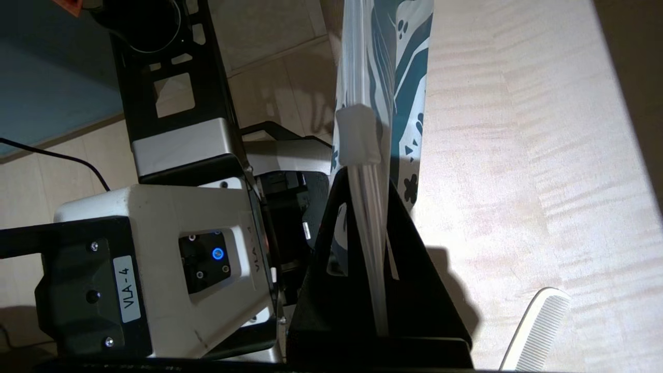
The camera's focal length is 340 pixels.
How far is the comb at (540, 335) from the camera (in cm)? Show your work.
Actual span ≈ 2.8 cm
Opposite edges: (518, 325), (553, 341)
Span in the image = √((553 − 518)² + (341 − 325)²) = 38 px
Depth = focal length × actual span ÷ span in the image = 340 × 2.8 ÷ 38 = 25.1 cm
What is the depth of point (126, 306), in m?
0.208
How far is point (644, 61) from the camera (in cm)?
25.6
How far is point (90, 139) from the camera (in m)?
1.241
